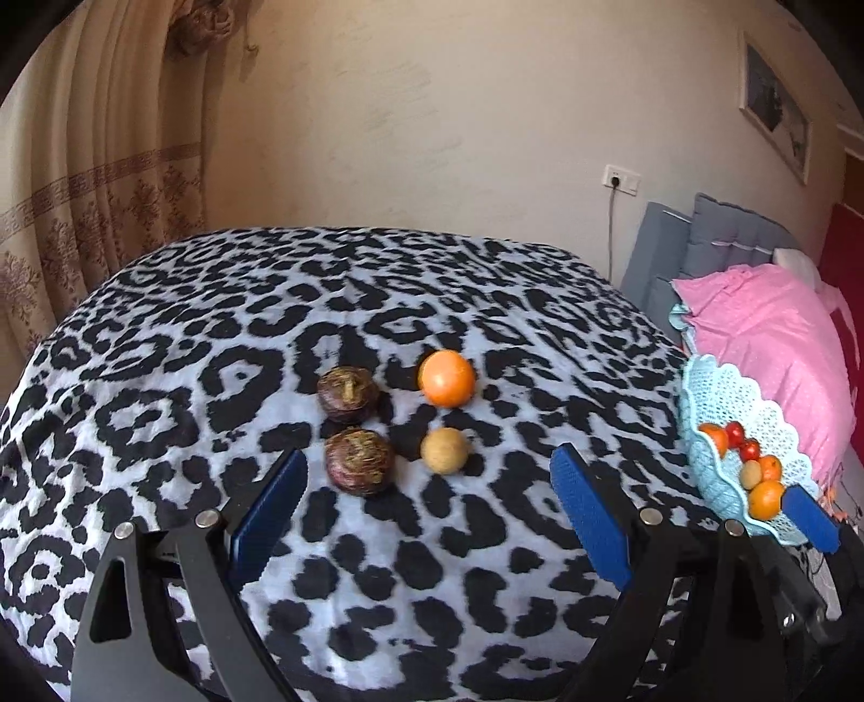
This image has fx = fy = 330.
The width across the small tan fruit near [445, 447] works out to 2.7 centimeters.
